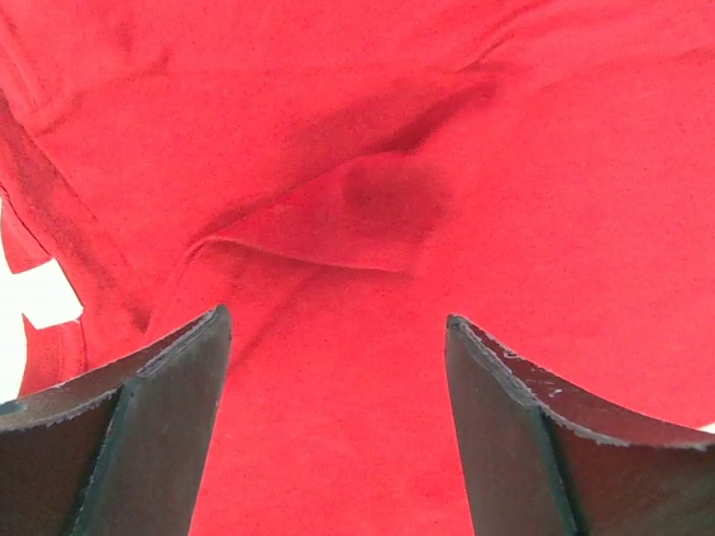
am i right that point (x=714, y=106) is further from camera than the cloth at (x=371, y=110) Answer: yes
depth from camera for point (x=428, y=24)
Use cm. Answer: 23.5
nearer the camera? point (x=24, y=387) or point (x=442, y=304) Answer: point (x=24, y=387)
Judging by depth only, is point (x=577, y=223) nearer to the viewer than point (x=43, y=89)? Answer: no
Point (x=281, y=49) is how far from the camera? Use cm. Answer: 21.9
